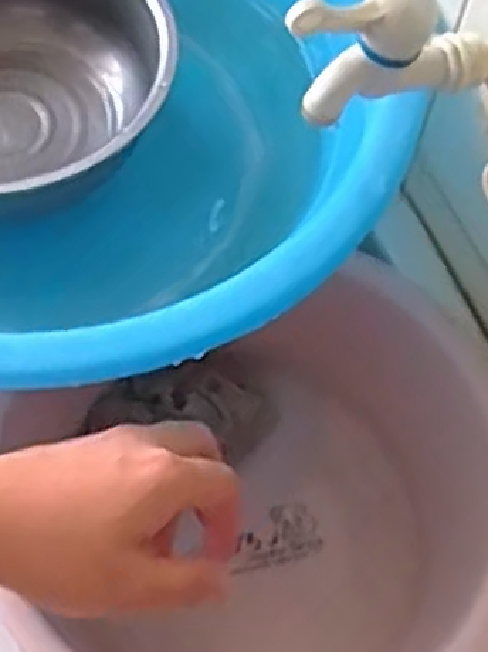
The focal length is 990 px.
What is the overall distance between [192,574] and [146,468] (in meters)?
0.052

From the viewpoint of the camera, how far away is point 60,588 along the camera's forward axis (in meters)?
0.406

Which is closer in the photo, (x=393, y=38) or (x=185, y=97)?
(x=393, y=38)

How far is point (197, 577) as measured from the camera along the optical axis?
44.4 cm

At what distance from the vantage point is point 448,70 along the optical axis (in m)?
0.469

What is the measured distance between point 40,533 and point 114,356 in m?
0.093

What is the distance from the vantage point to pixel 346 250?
495 mm

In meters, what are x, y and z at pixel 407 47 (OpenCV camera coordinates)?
(0.071, -0.121, 0.430)

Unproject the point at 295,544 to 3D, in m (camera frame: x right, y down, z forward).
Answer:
(0.034, 0.147, 0.688)

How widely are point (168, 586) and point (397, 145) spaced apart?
0.822 feet

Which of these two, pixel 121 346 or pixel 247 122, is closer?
pixel 121 346

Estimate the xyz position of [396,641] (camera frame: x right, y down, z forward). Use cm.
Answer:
(9.4, 19.6, 64.7)

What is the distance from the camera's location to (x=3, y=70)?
2.157 feet

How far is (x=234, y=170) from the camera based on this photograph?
0.659 m

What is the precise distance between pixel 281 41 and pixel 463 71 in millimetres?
214

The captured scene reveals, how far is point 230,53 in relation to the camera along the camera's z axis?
672 millimetres

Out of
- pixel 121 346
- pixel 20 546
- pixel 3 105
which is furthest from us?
pixel 3 105

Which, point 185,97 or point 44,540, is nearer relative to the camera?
point 44,540

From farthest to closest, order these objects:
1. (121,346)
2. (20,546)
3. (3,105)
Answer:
(3,105) → (121,346) → (20,546)

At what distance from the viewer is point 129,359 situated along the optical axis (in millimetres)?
459

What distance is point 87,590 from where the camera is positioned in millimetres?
411

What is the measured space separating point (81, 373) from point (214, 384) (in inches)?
9.57

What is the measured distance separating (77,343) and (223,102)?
28.0 cm
